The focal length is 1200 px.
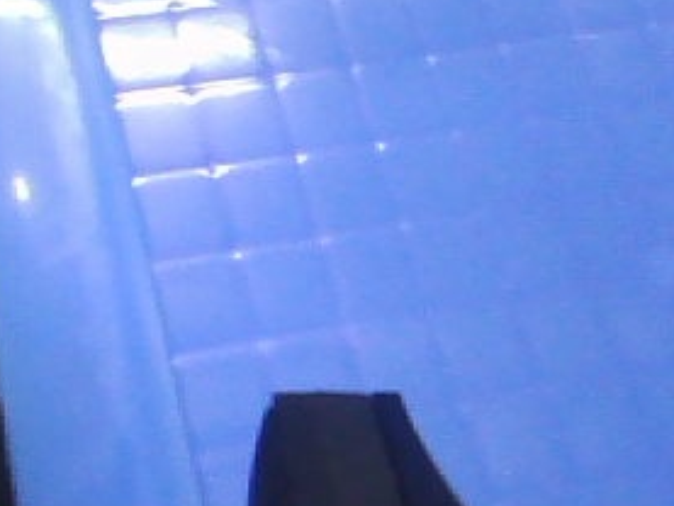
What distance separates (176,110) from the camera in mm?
259

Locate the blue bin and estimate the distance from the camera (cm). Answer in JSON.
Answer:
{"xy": [487, 207], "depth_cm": 28.3}

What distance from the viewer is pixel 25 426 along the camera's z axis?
104 mm

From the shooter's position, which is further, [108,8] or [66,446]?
[108,8]

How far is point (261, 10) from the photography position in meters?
0.29

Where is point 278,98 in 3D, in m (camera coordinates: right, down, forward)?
(-0.013, -0.036, 0.280)

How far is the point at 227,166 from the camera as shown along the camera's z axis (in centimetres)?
27.4

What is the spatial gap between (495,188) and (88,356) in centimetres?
18.4

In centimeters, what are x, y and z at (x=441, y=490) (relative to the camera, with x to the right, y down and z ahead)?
(0.8, 1.8, 9.9)

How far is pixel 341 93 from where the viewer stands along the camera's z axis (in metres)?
0.29

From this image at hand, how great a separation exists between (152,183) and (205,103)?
2.5 cm

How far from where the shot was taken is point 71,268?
10.7cm

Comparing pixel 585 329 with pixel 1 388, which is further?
pixel 585 329

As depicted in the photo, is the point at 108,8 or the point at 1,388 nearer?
the point at 1,388

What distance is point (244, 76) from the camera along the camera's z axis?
0.28 m

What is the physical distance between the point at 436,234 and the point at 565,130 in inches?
2.08

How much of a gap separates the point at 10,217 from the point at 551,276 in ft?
0.62

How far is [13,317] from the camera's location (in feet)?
0.36
